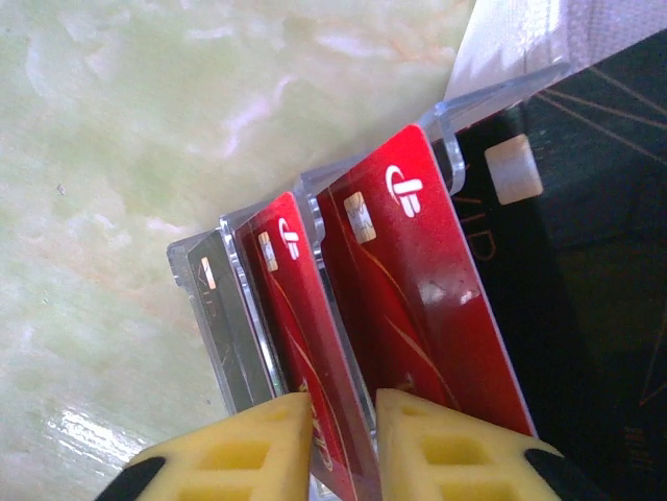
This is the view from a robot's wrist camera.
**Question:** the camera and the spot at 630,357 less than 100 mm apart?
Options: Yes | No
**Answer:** Yes

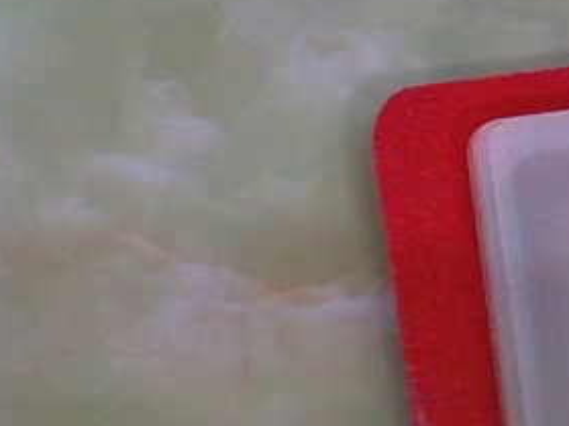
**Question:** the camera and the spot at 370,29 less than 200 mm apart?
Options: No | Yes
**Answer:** Yes

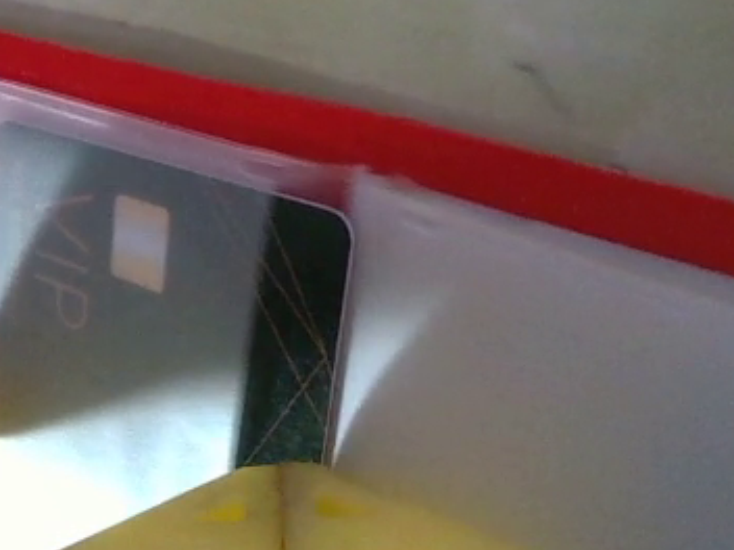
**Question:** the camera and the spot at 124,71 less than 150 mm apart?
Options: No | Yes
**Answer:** Yes

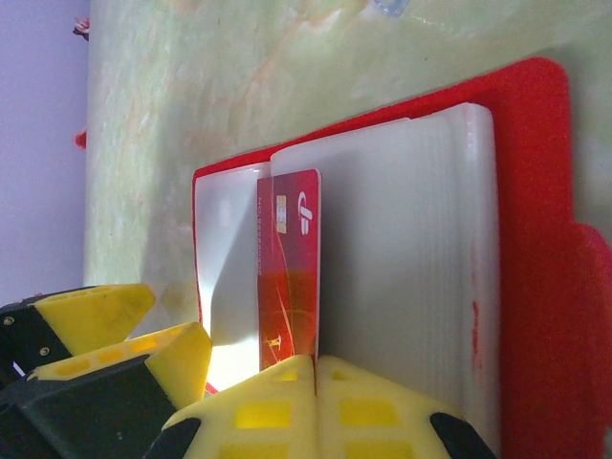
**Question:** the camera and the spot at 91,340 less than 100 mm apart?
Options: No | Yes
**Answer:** No

